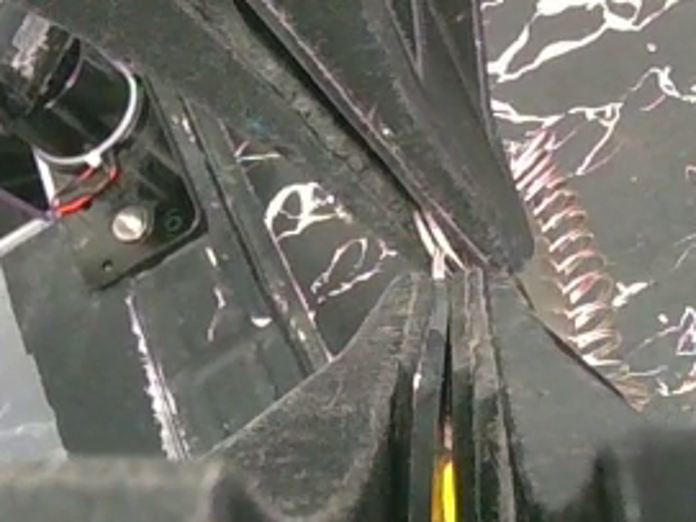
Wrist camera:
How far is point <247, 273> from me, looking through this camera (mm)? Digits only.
514
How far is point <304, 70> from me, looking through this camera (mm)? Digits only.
146
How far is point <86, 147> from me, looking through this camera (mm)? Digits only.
548
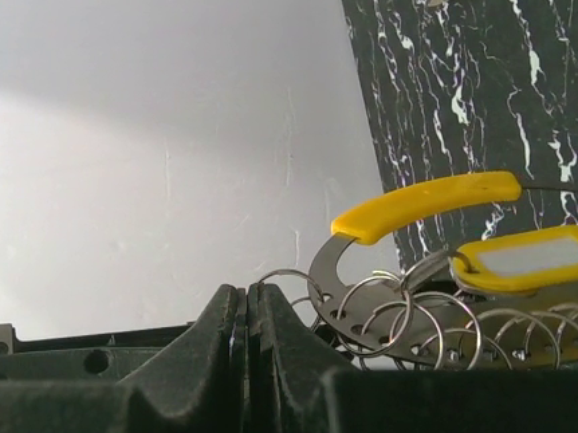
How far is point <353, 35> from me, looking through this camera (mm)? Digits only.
837
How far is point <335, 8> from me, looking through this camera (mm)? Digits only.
877
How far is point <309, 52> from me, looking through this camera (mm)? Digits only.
863
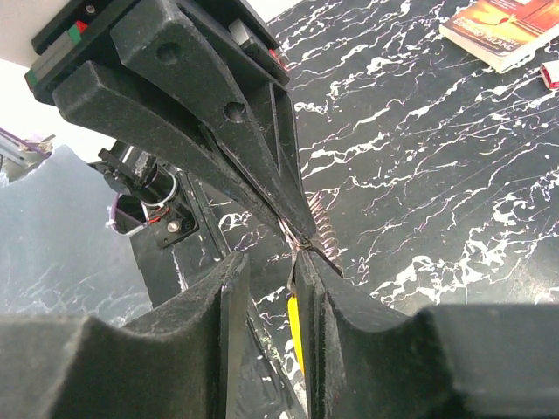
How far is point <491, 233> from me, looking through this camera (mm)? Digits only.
403
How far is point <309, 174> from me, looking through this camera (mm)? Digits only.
509
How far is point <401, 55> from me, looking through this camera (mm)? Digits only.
560
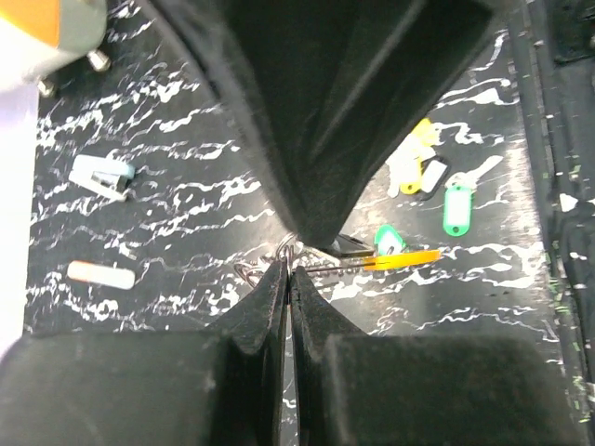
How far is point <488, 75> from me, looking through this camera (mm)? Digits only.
351
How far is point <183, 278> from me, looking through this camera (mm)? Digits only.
457
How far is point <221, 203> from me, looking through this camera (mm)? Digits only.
450
